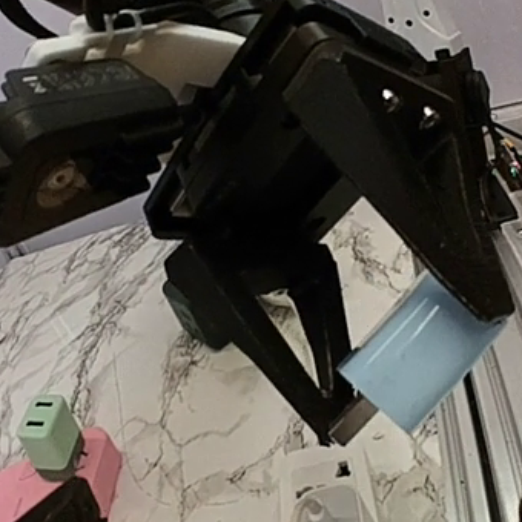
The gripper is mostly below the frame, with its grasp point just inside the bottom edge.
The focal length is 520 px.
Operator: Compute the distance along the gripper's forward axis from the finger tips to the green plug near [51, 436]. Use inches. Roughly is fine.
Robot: 6
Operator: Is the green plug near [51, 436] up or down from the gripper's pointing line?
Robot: down
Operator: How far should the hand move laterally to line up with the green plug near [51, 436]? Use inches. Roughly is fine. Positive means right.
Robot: -6
